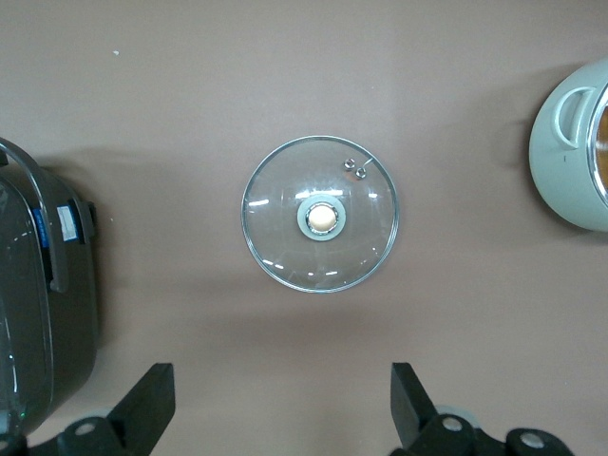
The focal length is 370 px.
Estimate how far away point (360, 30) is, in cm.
53.3
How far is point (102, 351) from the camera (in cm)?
58.5
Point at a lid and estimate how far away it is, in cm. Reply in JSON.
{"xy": [319, 213], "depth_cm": 52.7}
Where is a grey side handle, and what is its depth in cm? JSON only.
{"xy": [36, 176], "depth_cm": 42.2}
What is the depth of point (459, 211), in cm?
56.6
